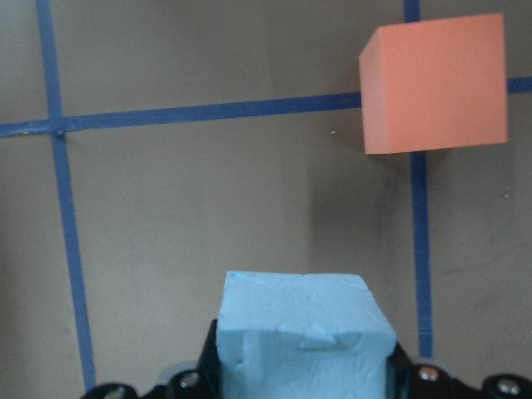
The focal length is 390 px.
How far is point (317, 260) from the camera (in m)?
0.266
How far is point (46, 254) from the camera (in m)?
0.279
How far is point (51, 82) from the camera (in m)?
0.266
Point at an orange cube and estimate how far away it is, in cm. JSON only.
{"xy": [433, 75], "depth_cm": 18.9}
